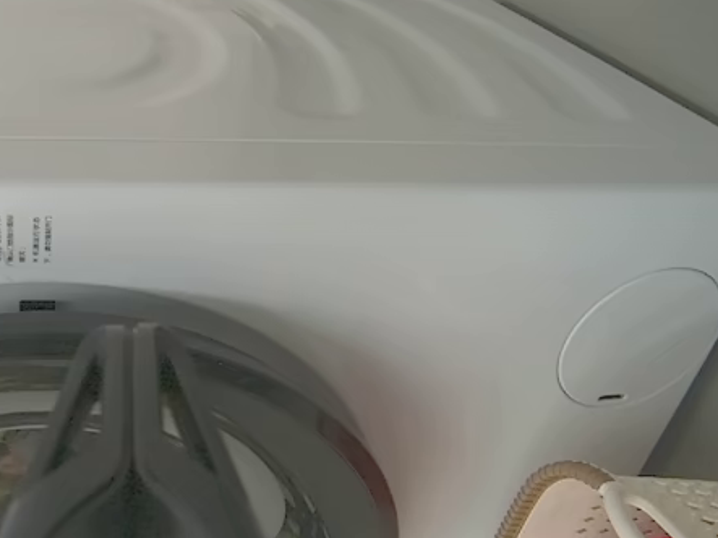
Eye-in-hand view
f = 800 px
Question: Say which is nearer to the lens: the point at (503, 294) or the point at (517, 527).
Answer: The point at (503, 294).

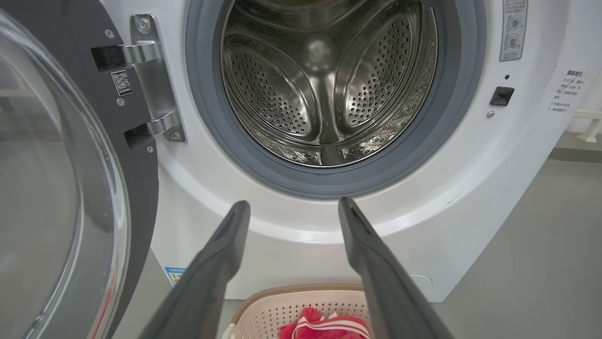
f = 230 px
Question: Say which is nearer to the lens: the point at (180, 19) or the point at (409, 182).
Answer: The point at (180, 19).

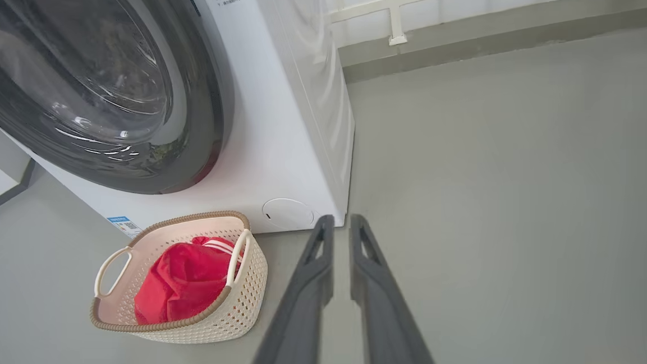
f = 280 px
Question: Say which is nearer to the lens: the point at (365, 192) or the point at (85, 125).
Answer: The point at (85, 125).

